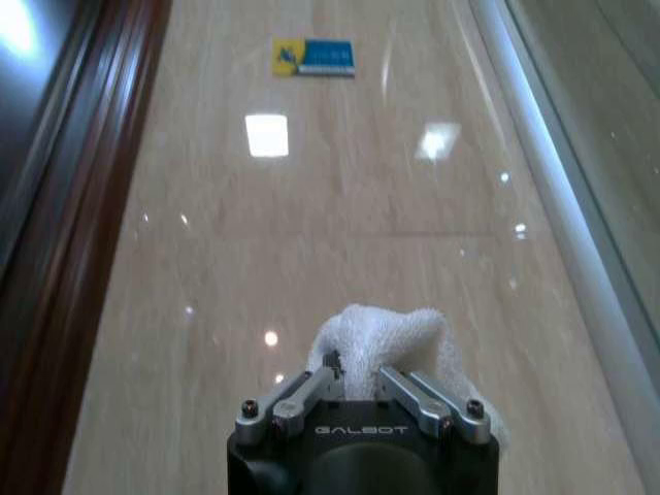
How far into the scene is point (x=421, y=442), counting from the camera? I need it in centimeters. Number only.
12.3
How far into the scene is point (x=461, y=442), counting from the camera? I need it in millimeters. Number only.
124
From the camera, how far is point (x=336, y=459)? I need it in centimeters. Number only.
11.3
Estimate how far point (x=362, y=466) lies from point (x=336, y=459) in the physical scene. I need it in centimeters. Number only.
0.9
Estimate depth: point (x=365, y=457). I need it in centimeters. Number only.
11.3
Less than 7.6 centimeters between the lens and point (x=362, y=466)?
No
